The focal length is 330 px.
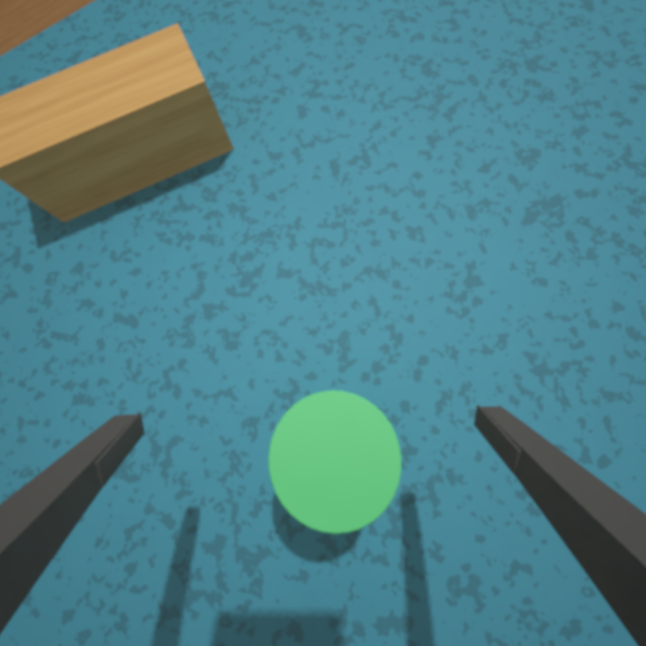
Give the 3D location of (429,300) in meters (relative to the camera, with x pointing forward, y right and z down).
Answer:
(0.210, 0.069, -0.015)

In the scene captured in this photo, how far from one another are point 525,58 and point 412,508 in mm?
335

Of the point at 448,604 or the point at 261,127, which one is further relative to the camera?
the point at 261,127

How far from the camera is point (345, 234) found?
0.228 meters

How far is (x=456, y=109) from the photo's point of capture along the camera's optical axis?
0.815ft

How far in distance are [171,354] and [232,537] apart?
115 mm

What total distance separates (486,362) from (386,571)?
0.128m

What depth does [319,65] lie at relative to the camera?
27.1 cm

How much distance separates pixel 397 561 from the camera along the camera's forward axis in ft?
0.570

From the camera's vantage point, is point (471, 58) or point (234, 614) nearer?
point (234, 614)

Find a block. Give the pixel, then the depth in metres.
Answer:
(104, 127), 0.202 metres

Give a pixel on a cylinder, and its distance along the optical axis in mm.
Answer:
(334, 462), 124 mm

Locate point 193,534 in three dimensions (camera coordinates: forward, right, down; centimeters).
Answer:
(18.5, -7.3, 11.9)

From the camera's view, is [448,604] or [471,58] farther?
[471,58]

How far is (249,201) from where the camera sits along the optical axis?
24.1 centimetres

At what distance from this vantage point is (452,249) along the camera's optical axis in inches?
8.60

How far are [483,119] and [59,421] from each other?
36.0cm

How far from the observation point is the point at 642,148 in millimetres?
227

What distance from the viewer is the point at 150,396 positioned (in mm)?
208
